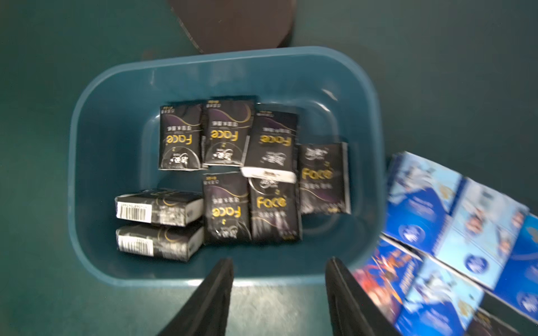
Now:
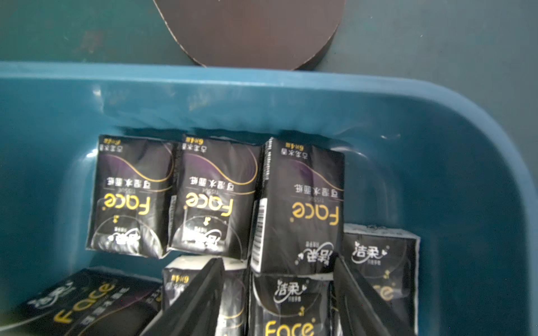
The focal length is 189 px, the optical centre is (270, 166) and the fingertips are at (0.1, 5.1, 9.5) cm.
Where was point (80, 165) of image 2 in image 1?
[150, 123]
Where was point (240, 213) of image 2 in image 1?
[241, 138]
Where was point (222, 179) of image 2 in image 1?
[230, 120]
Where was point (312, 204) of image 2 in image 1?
[273, 136]
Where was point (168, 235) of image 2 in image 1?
[202, 157]
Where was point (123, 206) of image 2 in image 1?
[177, 141]
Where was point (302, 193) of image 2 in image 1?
[268, 131]
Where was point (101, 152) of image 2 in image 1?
[162, 114]
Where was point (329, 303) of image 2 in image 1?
[295, 187]
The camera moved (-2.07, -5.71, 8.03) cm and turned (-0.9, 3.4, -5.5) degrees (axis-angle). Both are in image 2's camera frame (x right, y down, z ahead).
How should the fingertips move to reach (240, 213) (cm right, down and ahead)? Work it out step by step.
Same point in image 1: (241, 138)
Lens distortion: small
Without the rotation = (241, 138) rotated by (0.9, -3.4, 5.5) degrees = (232, 131)
Shift in y = 131 − 213 = -82 px
Pixels from centre = 131 − 166 = -35 px
Depth = (focal length × move down − pixels from centre × move ahead) ÷ shift = (189 × (-5.71) − (-35) × 8.03) ÷ (-82) = (-1079.19 − (-281.05)) ÷ (-82) = -798.14 ÷ (-82) = 9.7 cm
Right of the camera = (x − centre x) × depth ÷ focal length = (240 − 270) × 9.7 ÷ 189 = -1.5 cm
Down from the camera = (y − centre y) × depth ÷ focal length = (213 − 166) × 9.7 ÷ 189 = 2.4 cm
From the fingertips = (right, down, depth) − fingertips = (-1.5, 2.4, 9.7) − (0.1, 5.1, 9.5) = (-1.6, -2.7, 0.2) cm
Would the fingertips close on that exact spot? no
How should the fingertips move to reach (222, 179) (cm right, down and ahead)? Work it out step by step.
Same point in image 1: (230, 120)
Lens distortion: small, but non-square pixels can throw off triangulation
Depth by eye ≈ 10.3 cm
Right of the camera = (x − centre x) × depth ÷ focal length = (222 − 270) × 10.3 ÷ 189 = -2.6 cm
Down from the camera = (y − centre y) × depth ÷ focal length = (179 − 166) × 10.3 ÷ 189 = 0.7 cm
From the fingertips = (right, down, depth) − fingertips = (-2.6, 0.7, 10.3) − (0.1, 5.1, 9.5) = (-2.7, -4.4, 0.8) cm
Would the fingertips close on that exact spot? no
